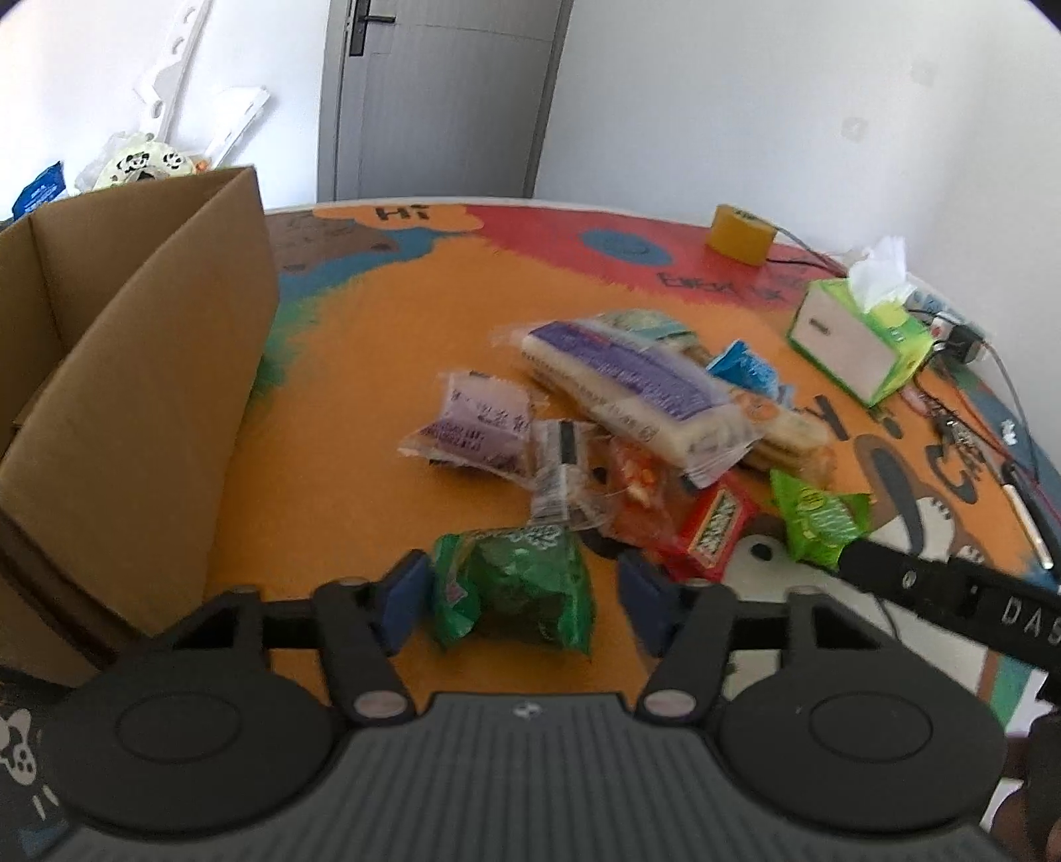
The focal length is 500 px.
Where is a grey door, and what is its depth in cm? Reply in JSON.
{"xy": [437, 93], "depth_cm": 145.0}
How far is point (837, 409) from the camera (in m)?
0.31
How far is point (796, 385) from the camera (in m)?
0.32
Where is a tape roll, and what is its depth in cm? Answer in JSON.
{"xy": [740, 236], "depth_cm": 49.3}
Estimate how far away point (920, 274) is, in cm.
58.6
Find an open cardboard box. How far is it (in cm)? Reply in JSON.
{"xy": [133, 370], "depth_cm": 8.8}
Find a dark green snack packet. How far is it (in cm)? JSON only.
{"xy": [513, 587], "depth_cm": 13.0}
